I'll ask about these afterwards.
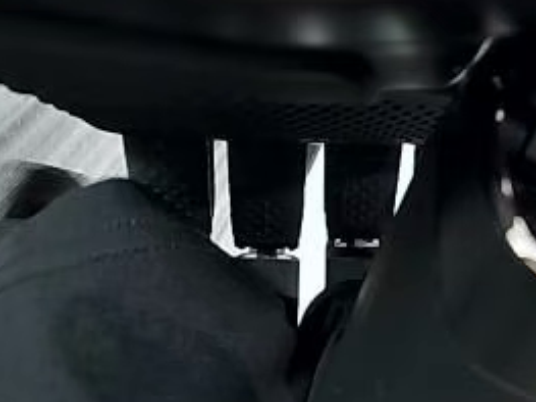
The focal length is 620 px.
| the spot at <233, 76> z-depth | 3 inches |
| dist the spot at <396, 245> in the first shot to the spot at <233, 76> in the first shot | 1 inch |
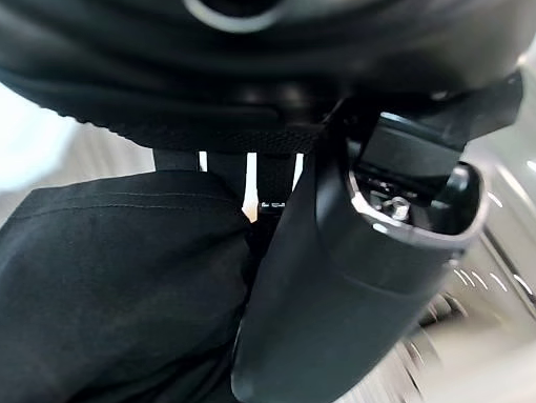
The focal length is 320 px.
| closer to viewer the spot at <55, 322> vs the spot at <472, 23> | The spot at <472, 23> |
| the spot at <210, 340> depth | 4 inches |
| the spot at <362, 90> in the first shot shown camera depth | 3 inches |
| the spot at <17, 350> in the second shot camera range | 3 inches |
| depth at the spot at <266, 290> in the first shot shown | 5 inches |
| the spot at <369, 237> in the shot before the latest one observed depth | 5 inches |
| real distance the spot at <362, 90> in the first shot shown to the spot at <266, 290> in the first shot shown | 2 inches |
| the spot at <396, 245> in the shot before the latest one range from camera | 3 inches |
